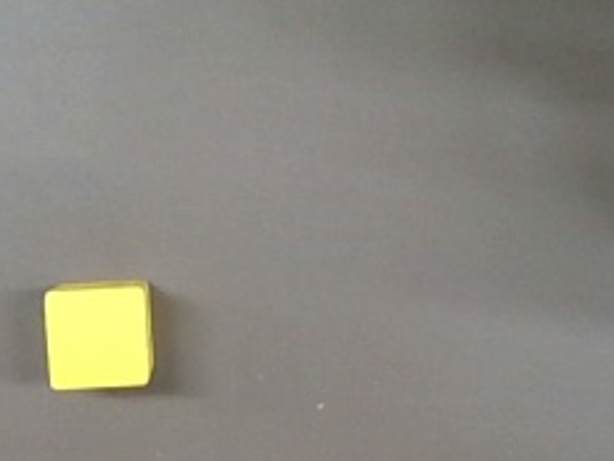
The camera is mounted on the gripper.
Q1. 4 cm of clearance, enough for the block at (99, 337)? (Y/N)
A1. N

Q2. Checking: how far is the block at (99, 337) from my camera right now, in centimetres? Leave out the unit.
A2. 50.5

